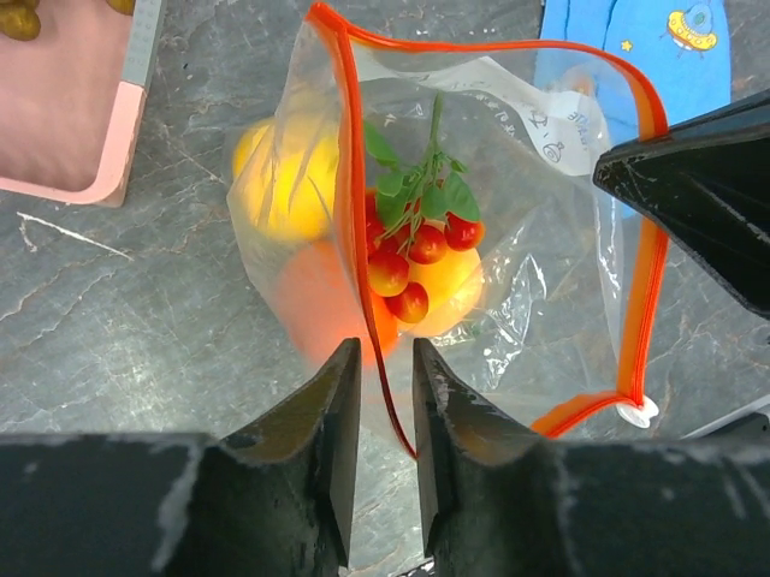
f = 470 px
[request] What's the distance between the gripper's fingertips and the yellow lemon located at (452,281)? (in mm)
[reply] 158 millimeters
